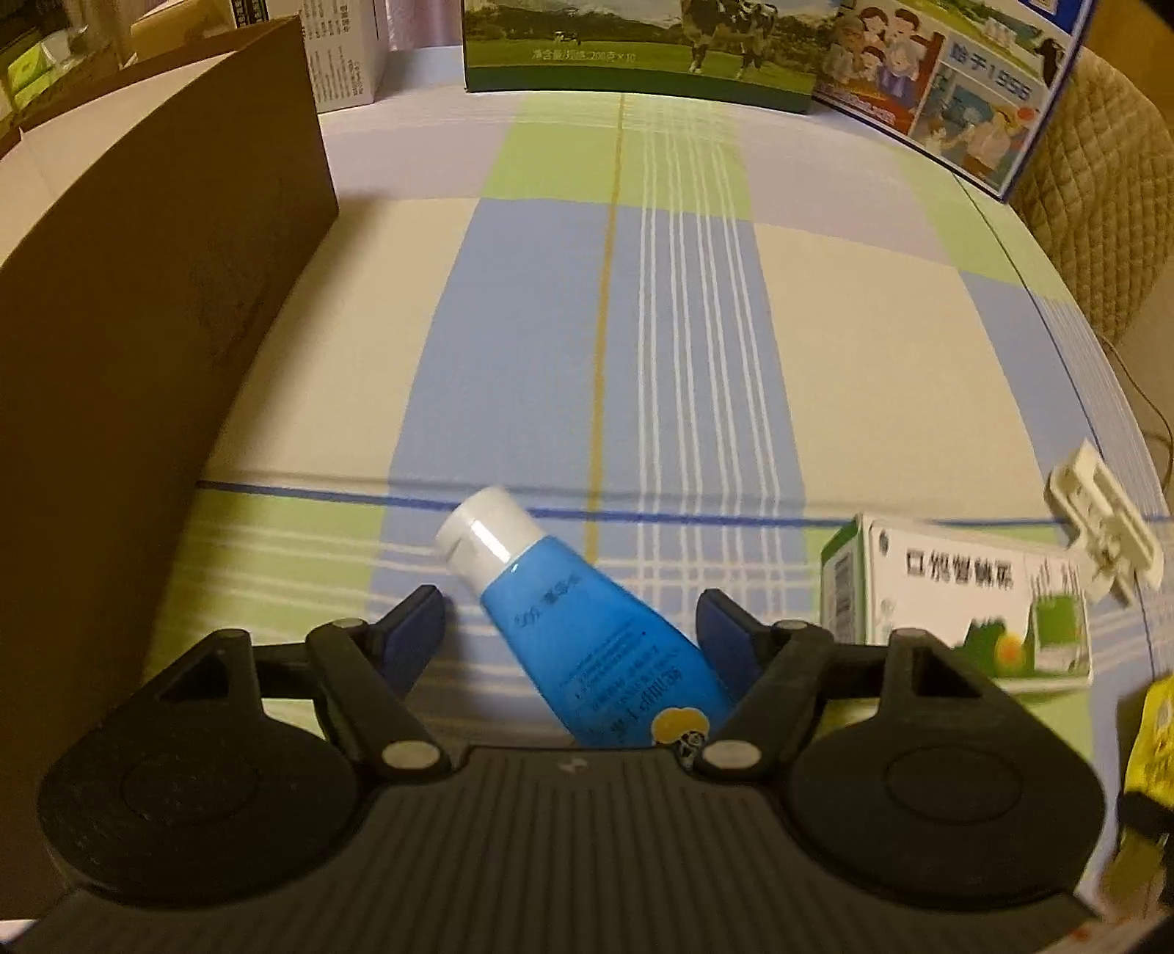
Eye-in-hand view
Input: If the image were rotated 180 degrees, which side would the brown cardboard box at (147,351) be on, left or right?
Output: Right.
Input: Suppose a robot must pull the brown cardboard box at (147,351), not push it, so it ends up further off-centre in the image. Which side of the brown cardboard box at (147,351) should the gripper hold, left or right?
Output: Left.
